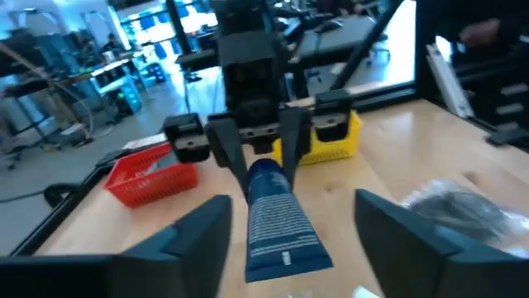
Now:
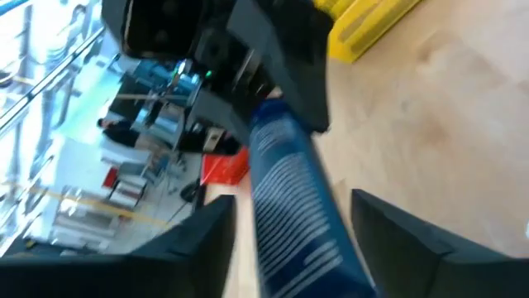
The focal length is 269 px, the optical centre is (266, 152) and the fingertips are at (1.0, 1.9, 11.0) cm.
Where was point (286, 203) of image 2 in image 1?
[283, 214]
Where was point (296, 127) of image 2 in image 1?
[286, 183]
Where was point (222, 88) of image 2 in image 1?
[239, 129]
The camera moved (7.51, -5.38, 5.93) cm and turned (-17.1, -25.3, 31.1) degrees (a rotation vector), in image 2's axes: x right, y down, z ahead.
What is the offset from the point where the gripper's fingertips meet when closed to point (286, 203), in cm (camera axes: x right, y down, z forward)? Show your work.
Match in image 1: (283, 214)
Lens distortion: small
With the camera's turn undone = (283, 214) rotated by (17.1, 25.3, -31.1) degrees = (420, 83)
Shift in x = 420 − 286 = 134 px
Pixels from centre = 420 − 266 = 154 px
Depth = (focal length × move right − pixels from centre × move ahead) / shift = (269 × 7.51 − 154 × 5.93) / 134 = (2020.19 − 913.22) / 134 = 1106.97 / 134 = 8.3 cm
Right of the camera = (x − centre x) × depth / focal length = (286 − 266) × 8.3 / 269 = 0.6 cm
Down from the camera = (y − centre y) × depth / focal length = (203 − 152) × 8.3 / 269 = 1.6 cm
From the fingertips = (right, down, depth) − fingertips = (0.6, 1.6, 8.3) − (1.0, 1.9, 11.0) = (-0.4, -0.3, -2.7) cm
Between the fingers? maybe
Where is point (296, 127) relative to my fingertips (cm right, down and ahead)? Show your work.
Match in image 1: (286, 183)
Lens distortion: small
With the camera's turn undone = (286, 183) rotated by (17.1, 25.3, -31.1) degrees = (407, 50)
Shift in x = 407 − 296 = 111 px
Pixels from centre = 407 − 266 = 141 px
Depth = (focal length × move right − pixels from centre × move ahead) / shift = (269 × 7.51 − 141 × 5.93) / 111 = (2020.19 − 836.13) / 111 = 1184.06 / 111 = 10.7 cm
Right of the camera = (x − centre x) × depth / focal length = (296 − 266) × 10.7 / 269 = 1.2 cm
Down from the camera = (y − centre y) × depth / focal length = (127 − 152) × 10.7 / 269 = -1.0 cm
From the fingertips = (right, down, depth) − fingertips = (1.2, -1.0, 10.7) − (1.0, 1.9, 11.0) = (0.2, -2.9, -0.3) cm
Between the fingers? no
